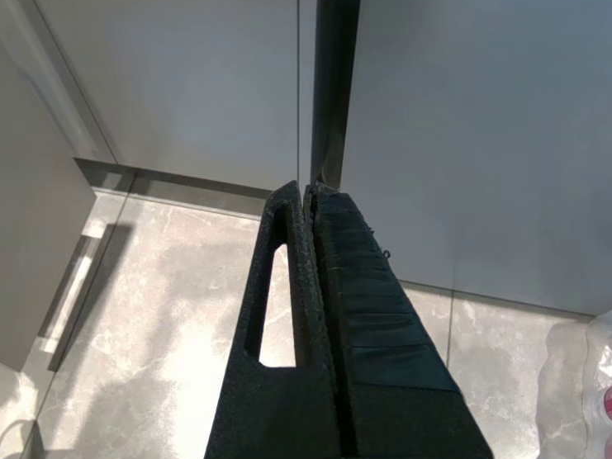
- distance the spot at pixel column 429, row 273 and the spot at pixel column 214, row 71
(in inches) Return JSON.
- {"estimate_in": 15.2}
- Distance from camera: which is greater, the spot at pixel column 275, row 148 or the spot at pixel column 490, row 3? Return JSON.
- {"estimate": "spot at pixel column 275, row 148"}
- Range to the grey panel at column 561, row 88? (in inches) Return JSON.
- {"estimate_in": 16.3}
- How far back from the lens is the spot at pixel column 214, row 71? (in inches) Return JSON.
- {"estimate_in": 22.8}
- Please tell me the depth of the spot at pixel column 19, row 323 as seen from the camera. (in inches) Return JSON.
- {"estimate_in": 25.3}
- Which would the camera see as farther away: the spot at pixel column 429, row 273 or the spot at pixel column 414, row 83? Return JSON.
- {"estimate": "spot at pixel column 429, row 273"}
